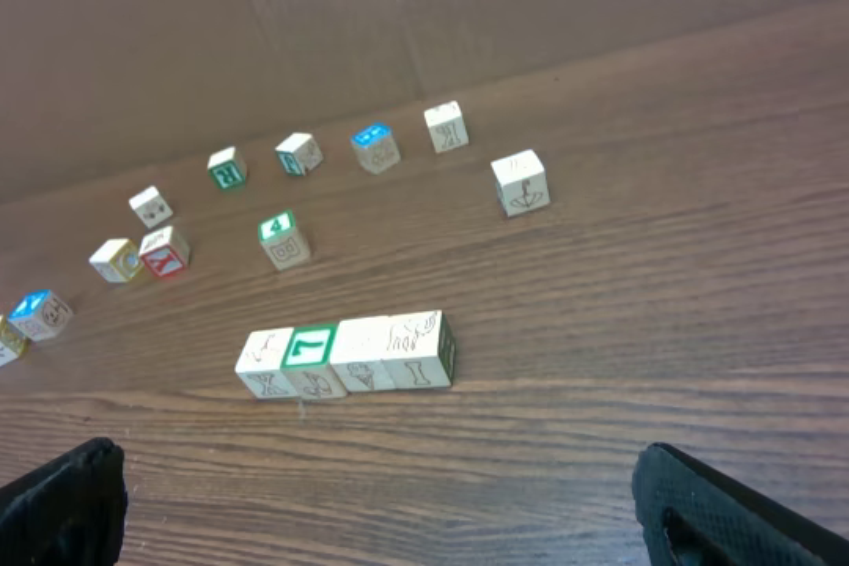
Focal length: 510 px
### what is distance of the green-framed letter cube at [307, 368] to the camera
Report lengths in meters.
0.272m

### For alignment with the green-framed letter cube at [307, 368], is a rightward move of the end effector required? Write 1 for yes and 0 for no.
0

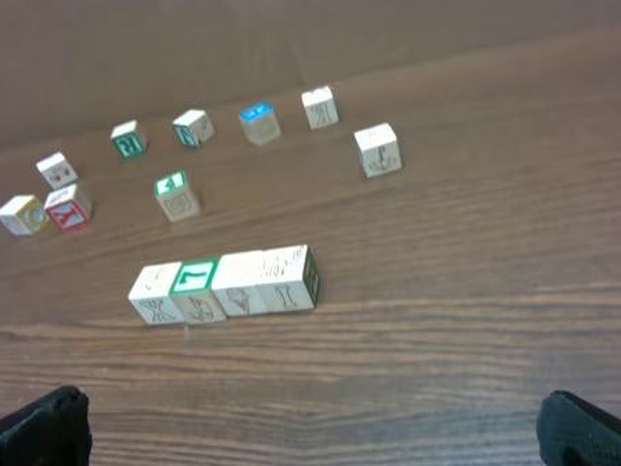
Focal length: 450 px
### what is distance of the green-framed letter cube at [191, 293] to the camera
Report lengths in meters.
0.279m

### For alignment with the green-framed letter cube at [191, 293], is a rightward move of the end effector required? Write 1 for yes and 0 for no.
0

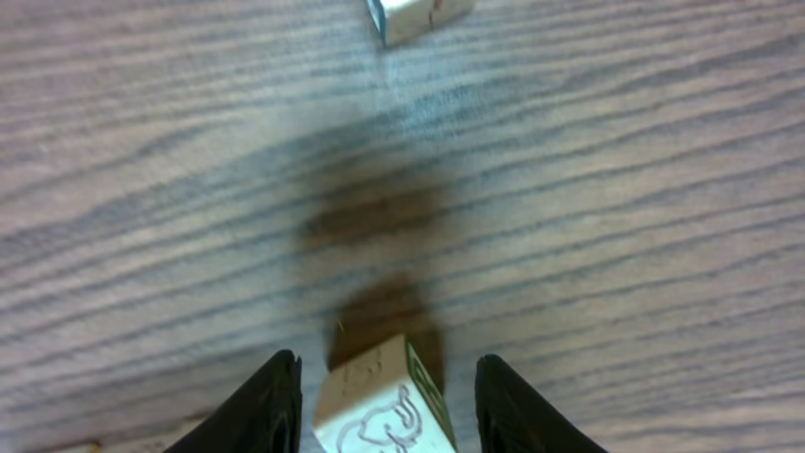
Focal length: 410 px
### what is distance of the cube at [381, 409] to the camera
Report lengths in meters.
0.100m

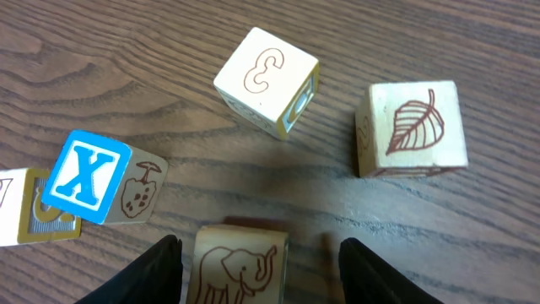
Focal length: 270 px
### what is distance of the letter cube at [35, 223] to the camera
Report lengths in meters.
0.108m

